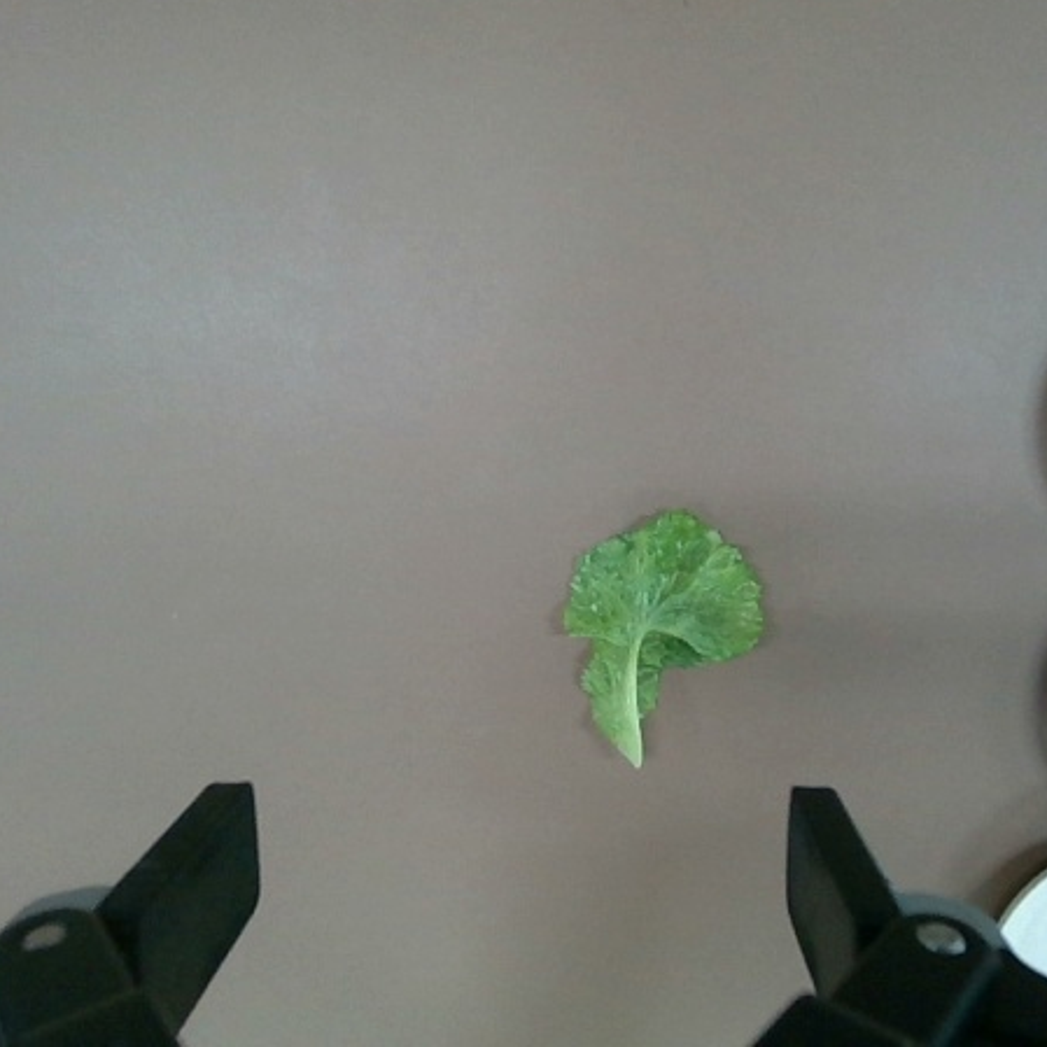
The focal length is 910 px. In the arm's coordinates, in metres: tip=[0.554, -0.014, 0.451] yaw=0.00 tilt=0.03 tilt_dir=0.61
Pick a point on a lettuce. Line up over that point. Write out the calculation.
Lettuce: at (658, 609)
Going straight down, the gripper lands at: (547, 542)
Error right in the picture ≈ 0.073 m
Error up in the picture ≈ -0.044 m
Picture right, in the arm's axes = (cos(yaw), sin(yaw)) = (cos(0.00), sin(0.00)) = (1.000, 0.000)
Picture up, in the arm's axes = (-sin(yaw), cos(yaw)) = (0.000, 1.000)
Move = error right × picture right + error up × picture up = 0.073 × (1.000, 0.000) + (-0.044) × (0.000, 1.000) = (0.073, -0.044) m
Goal = tip + move = (0.554, -0.014) + (0.073, -0.044) = (0.627, -0.058) m
Length of the move = √(0.073² + (-0.044)²) = 0.085 m
Lined up before the move (within 0.02 m)? 0.085 ≥ 0.02, so no
